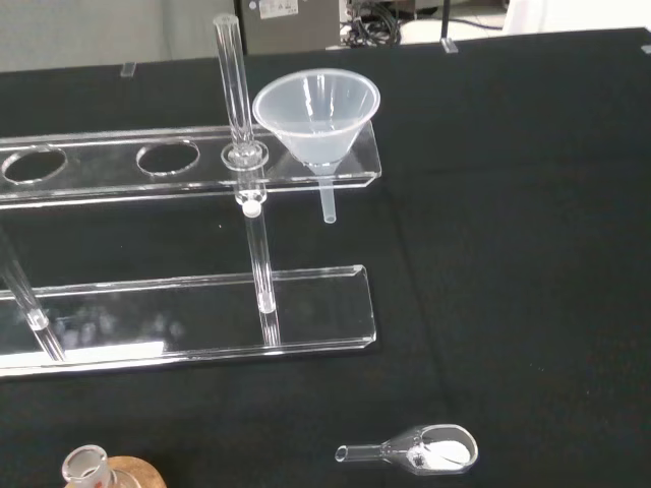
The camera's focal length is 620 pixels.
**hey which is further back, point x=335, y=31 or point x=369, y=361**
point x=335, y=31

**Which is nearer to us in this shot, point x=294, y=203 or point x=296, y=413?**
point x=296, y=413

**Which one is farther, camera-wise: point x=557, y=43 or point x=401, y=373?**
point x=557, y=43

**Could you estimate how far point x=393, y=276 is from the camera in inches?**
approximately 24.5 inches

